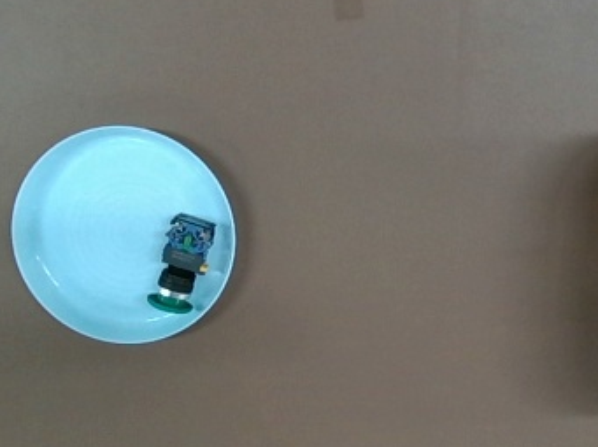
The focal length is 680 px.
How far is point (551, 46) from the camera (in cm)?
56.5
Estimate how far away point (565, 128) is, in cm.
57.5
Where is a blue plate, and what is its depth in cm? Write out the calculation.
Pixel: (99, 200)
Edges: (13, 234), (234, 234)
Span in the image = 234 - 13 = 221 px
Real span: about 18.3 cm
Depth = focal length * real span / span in the image = 680 * 18.3 / 221 = 56.3 cm
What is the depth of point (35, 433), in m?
0.606
